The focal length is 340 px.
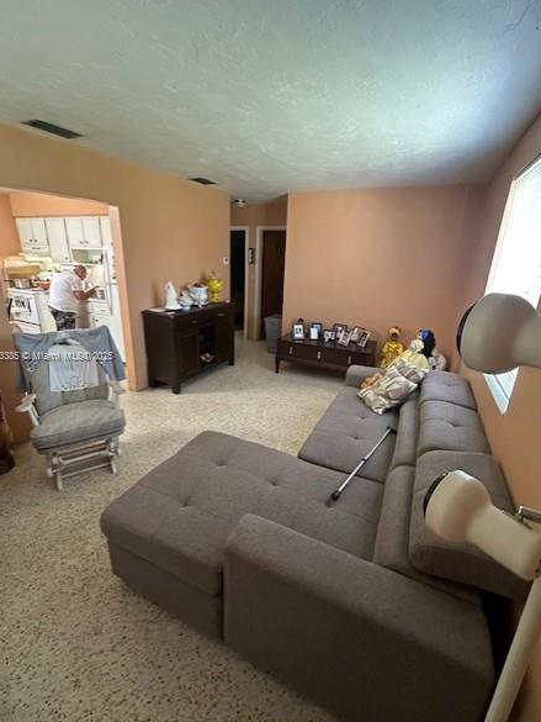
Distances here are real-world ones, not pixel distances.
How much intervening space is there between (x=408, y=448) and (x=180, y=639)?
1369 millimetres

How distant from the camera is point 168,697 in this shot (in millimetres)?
1238

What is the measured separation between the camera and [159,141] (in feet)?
8.06

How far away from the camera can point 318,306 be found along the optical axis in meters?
4.58

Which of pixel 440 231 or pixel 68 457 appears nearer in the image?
pixel 68 457

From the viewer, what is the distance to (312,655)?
43.8 inches

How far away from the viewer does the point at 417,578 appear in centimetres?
109

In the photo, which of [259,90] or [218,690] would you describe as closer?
[218,690]

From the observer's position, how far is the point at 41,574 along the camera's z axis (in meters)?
1.66

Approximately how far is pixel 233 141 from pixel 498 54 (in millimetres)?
1629

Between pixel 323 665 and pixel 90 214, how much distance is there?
193 inches

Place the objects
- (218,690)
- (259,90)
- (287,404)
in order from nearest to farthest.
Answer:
(218,690) < (259,90) < (287,404)

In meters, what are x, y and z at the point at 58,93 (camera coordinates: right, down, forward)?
(-1.10, -1.39, 1.73)

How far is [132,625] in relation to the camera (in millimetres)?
1461

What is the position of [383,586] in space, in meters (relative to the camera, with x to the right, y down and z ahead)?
(0.34, 0.68, 1.04)

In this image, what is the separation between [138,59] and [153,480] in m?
1.87

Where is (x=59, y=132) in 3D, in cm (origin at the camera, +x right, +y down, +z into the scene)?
(-149, -161, 236)

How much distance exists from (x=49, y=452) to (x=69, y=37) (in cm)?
211

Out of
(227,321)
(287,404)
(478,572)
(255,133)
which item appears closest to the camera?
(478,572)

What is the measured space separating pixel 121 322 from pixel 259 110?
8.71 ft

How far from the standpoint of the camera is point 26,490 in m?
2.21

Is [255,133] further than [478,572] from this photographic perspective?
Yes

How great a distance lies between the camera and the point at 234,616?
1.25 metres
